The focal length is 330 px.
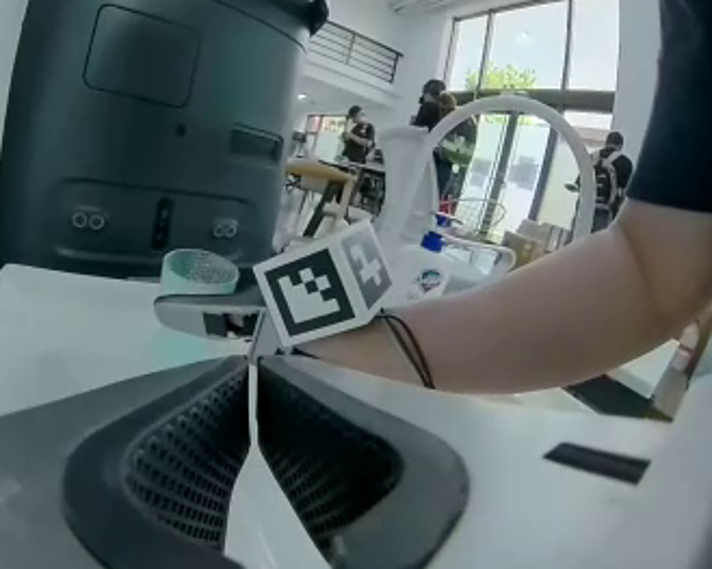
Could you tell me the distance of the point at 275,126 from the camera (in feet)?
1.72

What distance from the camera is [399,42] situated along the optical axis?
5806mm

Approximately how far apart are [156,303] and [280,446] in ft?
0.71

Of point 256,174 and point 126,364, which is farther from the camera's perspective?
point 256,174

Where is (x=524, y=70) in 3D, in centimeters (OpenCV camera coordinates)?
(301.4, -322.6, 470.1)

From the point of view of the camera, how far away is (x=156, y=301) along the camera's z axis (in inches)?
10.17

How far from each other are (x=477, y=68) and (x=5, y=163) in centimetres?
687.3

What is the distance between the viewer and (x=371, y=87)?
19.806 ft

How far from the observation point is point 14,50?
0.528 feet

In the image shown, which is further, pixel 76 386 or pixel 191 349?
pixel 191 349

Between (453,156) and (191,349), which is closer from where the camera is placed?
(191,349)

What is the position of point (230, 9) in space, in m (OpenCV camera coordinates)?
(-0.165, -0.416, 0.357)

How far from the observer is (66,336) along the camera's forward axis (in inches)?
9.20

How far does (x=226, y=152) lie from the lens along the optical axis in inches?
18.48

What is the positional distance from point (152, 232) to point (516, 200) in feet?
18.86

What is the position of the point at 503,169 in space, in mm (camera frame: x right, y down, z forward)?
(2528, -1764, 5363)

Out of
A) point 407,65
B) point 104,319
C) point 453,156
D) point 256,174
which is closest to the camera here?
point 104,319

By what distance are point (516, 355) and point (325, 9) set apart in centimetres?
59.8

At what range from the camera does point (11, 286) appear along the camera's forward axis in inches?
9.04

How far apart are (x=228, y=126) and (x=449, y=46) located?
698.6cm

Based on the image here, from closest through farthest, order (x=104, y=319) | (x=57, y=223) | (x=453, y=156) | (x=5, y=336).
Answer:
(x=5, y=336)
(x=104, y=319)
(x=57, y=223)
(x=453, y=156)

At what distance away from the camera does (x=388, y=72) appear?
609.9cm

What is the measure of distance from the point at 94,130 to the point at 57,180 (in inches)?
3.57
